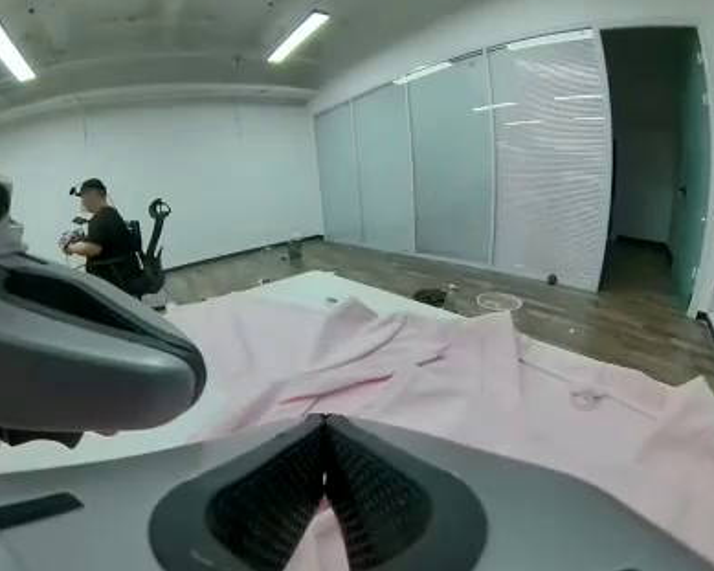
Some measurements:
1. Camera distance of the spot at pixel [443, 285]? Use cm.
281.4
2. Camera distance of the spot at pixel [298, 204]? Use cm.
507.6
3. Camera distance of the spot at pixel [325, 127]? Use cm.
456.6
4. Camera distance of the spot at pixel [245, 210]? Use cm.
447.3
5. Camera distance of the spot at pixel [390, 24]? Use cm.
297.9
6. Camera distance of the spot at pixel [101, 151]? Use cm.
283.3
